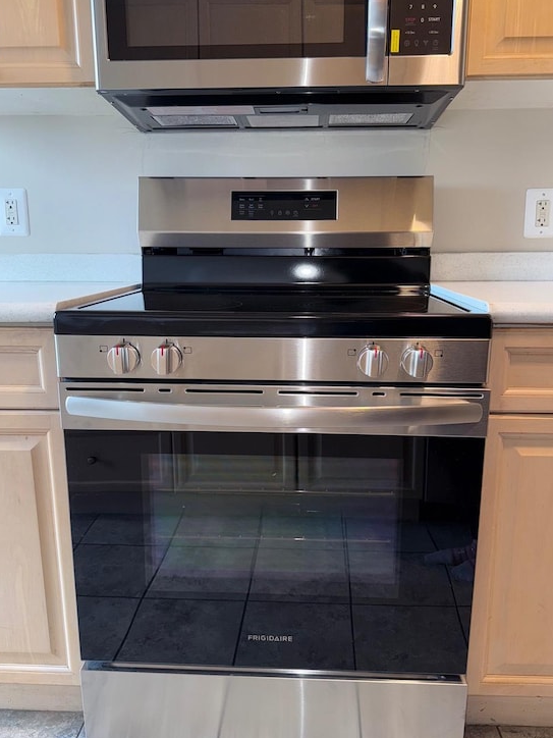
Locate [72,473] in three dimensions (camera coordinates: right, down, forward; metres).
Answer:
(-0.38, 0.20, 1.08)

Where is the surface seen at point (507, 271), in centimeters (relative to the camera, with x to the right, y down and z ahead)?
(61, -25, 150)

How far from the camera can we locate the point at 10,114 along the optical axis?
60.3 inches

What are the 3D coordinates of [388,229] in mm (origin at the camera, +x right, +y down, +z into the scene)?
(272, -337, 1397)

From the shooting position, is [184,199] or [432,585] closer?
[432,585]

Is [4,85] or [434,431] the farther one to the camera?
[4,85]

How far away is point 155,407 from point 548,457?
730 millimetres

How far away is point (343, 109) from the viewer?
4.21 feet

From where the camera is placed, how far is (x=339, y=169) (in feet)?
4.88

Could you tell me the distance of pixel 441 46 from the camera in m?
1.10

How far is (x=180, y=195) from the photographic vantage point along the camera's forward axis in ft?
4.72

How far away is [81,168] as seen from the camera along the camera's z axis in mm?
1545

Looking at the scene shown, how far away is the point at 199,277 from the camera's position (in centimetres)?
145

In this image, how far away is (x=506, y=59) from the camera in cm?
117

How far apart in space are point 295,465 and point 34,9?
1.07m

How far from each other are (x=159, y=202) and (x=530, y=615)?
124 centimetres

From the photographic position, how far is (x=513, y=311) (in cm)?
99

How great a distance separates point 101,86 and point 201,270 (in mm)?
456

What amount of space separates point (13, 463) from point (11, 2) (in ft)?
3.07

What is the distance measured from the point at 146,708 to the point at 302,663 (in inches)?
13.1

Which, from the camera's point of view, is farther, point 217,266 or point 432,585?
point 217,266
